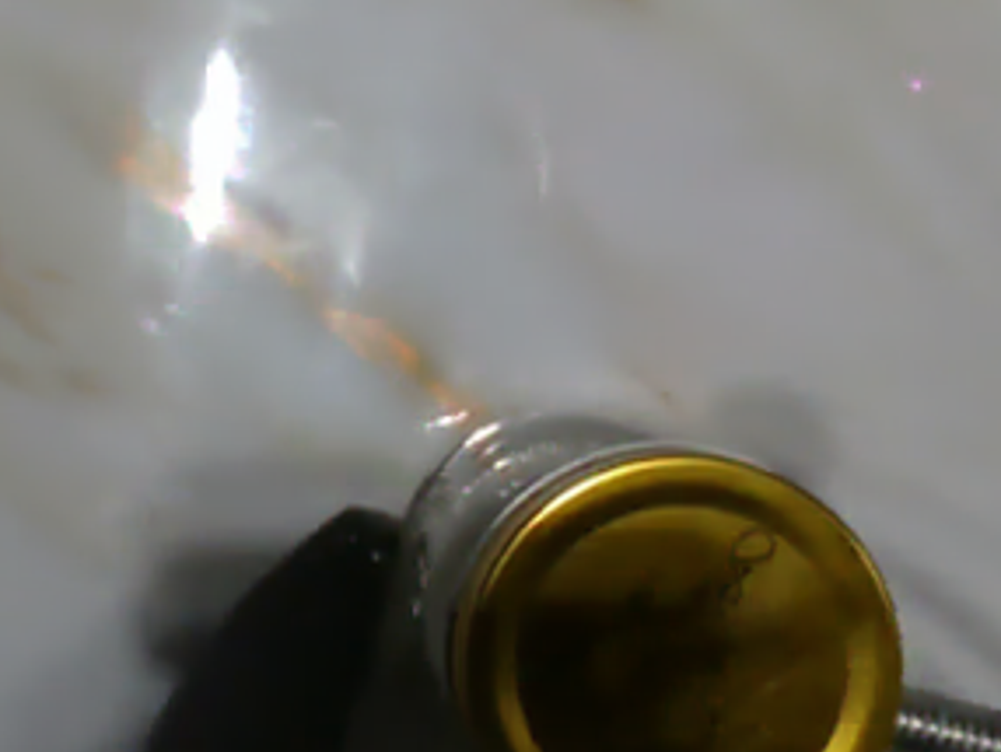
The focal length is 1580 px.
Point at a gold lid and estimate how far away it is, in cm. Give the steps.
Pixel: (677, 627)
Opposite edges: (486, 744), (874, 567)
Size in the image = sqrt((874 - 486)^2 + (744 - 567)^2) = 426 px
Physical size: about 6.8 cm
Distance = focal length * physical size / size in the image = 1580 * 6.8 / 426 = 25.2 cm
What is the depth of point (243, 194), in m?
0.339
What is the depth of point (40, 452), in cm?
34.1
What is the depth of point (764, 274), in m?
0.343
